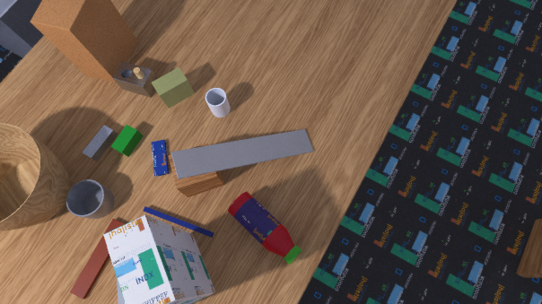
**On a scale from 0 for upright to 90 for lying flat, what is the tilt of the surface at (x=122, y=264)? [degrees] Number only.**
90

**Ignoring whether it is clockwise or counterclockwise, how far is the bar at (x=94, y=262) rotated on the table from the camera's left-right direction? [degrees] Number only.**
65

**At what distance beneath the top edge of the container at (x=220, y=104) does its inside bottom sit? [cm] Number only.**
4

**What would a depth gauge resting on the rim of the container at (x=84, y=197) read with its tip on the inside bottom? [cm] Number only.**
4

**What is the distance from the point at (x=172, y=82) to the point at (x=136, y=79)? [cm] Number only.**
7

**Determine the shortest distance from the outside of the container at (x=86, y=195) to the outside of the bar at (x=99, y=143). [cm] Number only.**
5

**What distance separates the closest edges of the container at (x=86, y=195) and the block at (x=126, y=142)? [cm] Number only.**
6

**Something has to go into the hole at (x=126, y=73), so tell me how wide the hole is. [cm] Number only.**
2

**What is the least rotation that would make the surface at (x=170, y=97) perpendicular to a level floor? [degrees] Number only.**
0

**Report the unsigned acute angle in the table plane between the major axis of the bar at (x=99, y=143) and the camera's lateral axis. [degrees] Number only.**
59

